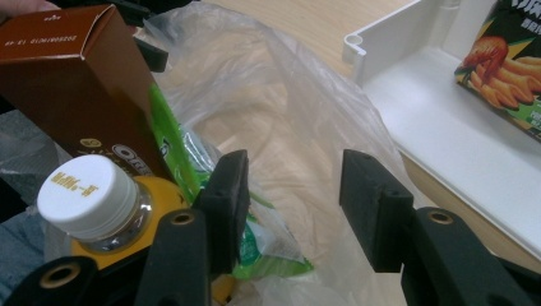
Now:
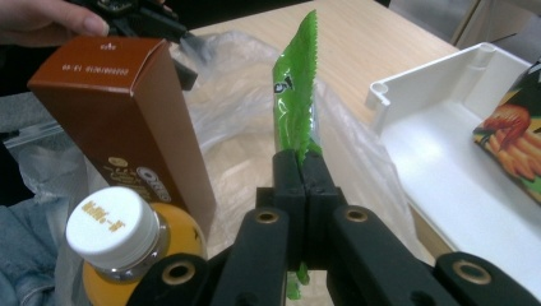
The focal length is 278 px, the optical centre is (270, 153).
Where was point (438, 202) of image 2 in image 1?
[428, 146]
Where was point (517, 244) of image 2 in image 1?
[509, 173]
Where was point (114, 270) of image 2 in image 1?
[96, 239]
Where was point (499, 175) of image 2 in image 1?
[485, 111]
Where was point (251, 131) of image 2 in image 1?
[234, 108]
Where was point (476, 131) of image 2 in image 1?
[457, 72]
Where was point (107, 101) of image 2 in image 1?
[62, 72]
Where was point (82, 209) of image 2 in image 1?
[51, 181]
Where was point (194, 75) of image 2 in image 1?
[164, 56]
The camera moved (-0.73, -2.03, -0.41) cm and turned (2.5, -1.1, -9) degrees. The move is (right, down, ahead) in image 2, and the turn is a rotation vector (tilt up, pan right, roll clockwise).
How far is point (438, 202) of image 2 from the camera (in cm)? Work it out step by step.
Match in image 1: (428, 146)
Lens distortion: small
Without the rotation = (428, 146) rotated by (-2.5, 1.1, 9) degrees = (434, 184)
Shift in y = 184 - 202 = -18 px
Pixels from centre = 184 - 153 = 31 px
Depth = (focal length * move down - pixels from centre * move ahead) / shift = (278 * (-2.03) - 31 * (-0.41)) / (-18) = (-564.34 - (-12.71)) / (-18) = -551.63 / (-18) = 30.6 cm
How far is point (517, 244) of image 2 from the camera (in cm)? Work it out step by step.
Match in image 1: (509, 173)
Lens distortion: small
Without the rotation = (509, 173) rotated by (-2.5, 1.1, 9) degrees = (513, 224)
Shift in y = 224 - 244 = -20 px
Pixels from centre = 224 - 153 = 71 px
Depth = (focal length * move down - pixels from centre * move ahead) / shift = (278 * (-2.03) - 71 * (-0.41)) / (-20) = (-564.34 - (-29.11)) / (-20) = -535.23 / (-20) = 26.8 cm
